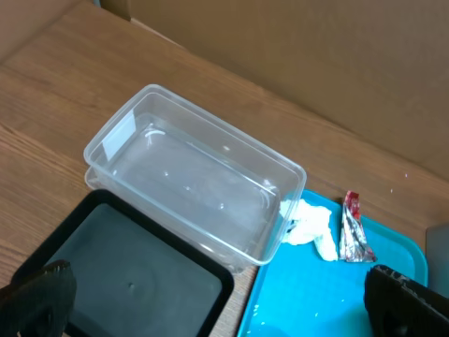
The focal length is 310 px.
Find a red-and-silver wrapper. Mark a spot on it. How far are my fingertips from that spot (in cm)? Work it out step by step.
Where the fingertips would meet: at (218, 277), depth ~ 9.5 cm
Red-and-silver wrapper: at (354, 248), depth ~ 55.7 cm
Forward = object depth - fingertip depth = 55.7 - 9.5 = 46.2 cm
Right of the fingertips ~ 24.7 cm
Down from the fingertips ~ 11.1 cm
Distance = sqrt(forward**2 + right**2 + down**2) = sqrt(46.2**2 + 24.7**2 + 11.1**2) = 53.6 cm
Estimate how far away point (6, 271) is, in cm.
43.6
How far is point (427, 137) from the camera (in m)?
0.638
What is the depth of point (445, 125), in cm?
60.2
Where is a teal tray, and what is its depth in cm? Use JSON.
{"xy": [307, 300], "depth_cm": 51.0}
